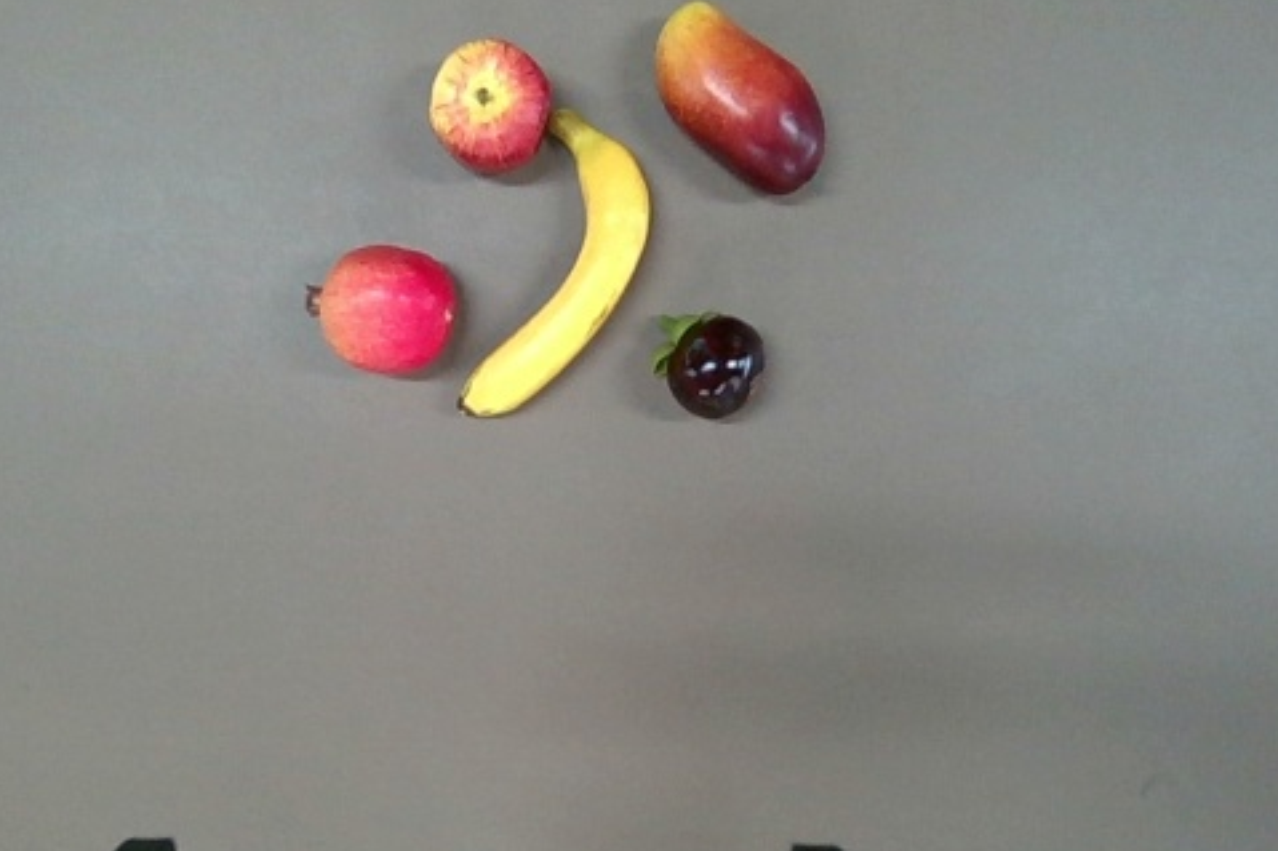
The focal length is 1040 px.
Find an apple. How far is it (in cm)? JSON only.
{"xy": [489, 89], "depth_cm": 57.0}
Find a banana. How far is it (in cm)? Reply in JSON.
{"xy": [529, 361], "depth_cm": 61.6}
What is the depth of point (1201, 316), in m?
0.634
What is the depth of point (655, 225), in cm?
63.9
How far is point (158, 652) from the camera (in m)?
0.692
